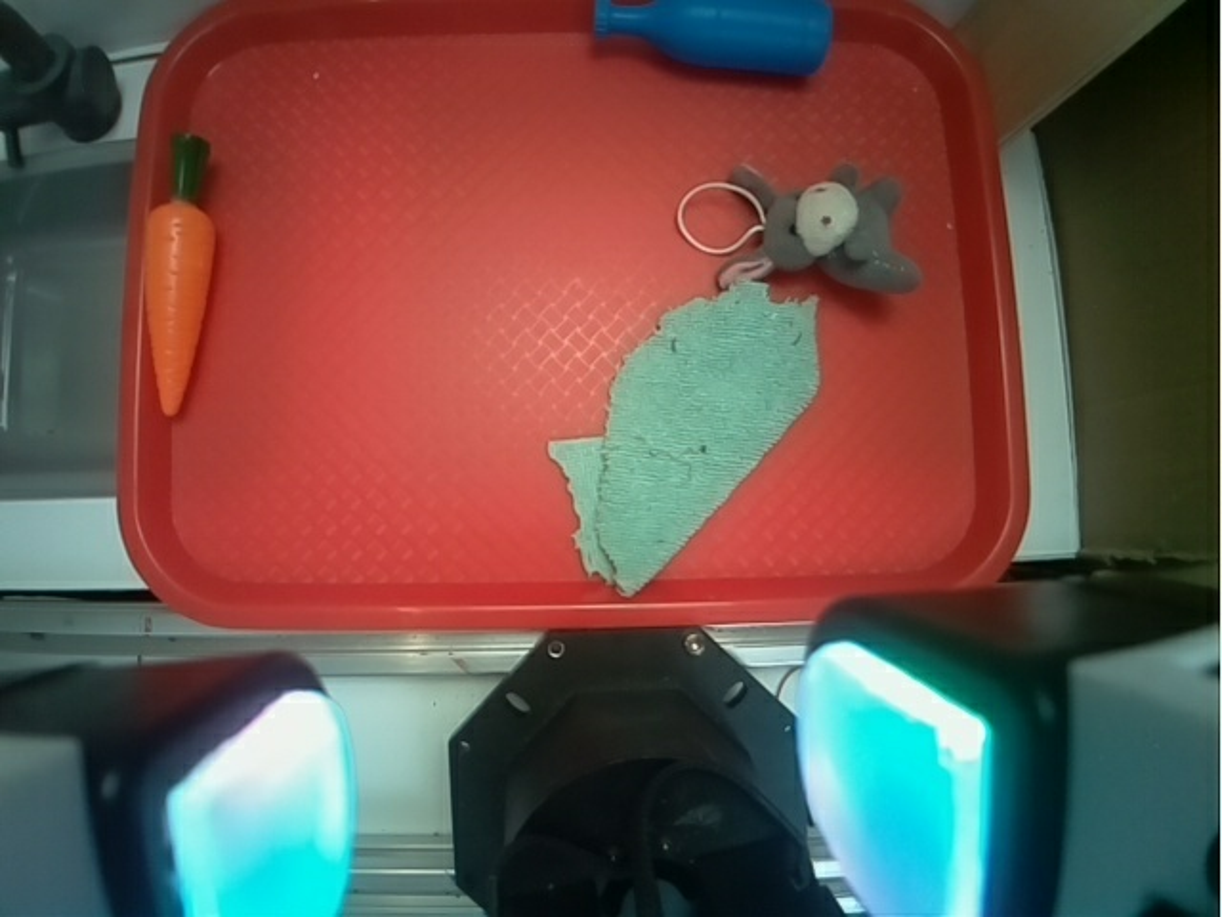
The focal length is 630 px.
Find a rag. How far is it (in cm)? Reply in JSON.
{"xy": [695, 419], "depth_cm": 29.1}
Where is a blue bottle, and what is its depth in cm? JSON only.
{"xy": [716, 33], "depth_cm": 28.2}
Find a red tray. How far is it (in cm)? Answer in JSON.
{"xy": [384, 535], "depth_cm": 29.1}
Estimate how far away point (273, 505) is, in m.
0.29
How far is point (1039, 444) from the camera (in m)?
0.30
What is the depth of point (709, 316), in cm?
29.1
